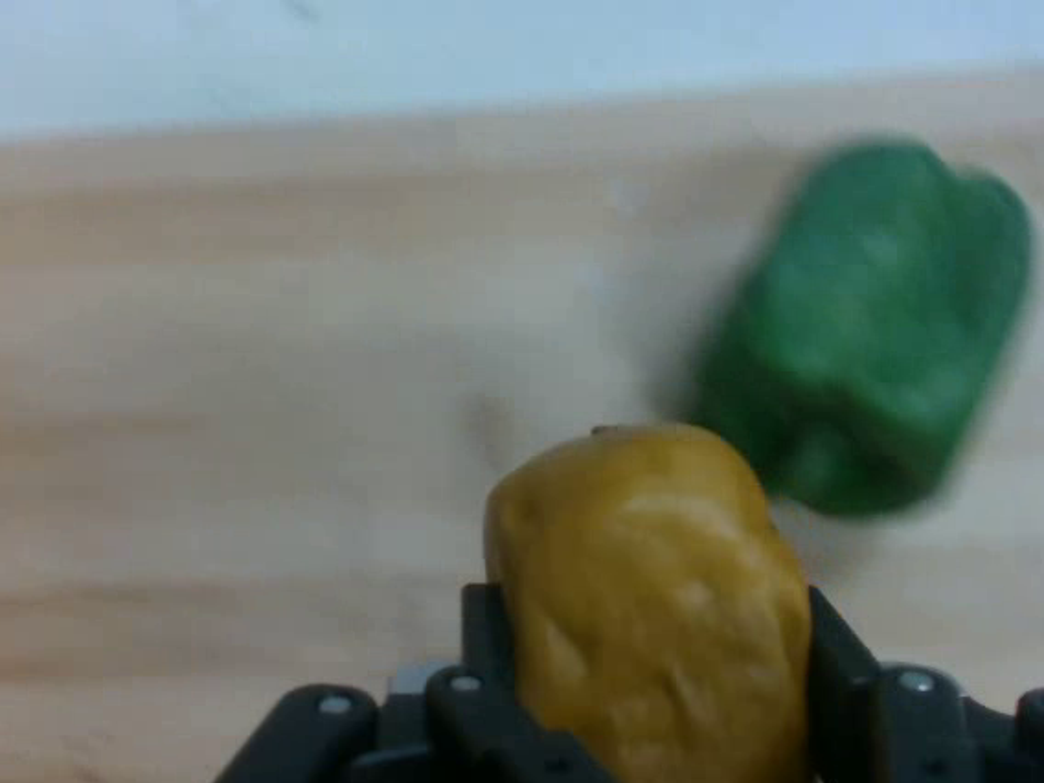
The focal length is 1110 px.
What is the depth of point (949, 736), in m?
0.116
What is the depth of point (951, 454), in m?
0.255
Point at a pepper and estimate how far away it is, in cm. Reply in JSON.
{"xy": [870, 329], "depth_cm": 25.1}
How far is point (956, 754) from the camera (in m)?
0.112
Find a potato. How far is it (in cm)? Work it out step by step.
Position in the image: (657, 612)
Endpoints: (510, 619), (809, 619)
Span in pixels = 809 - 510 = 299 px
Real span ~ 4.1 cm
Depth = focal length * real span / span in pixels = 1110 * 4.1 / 299 = 15.2 cm
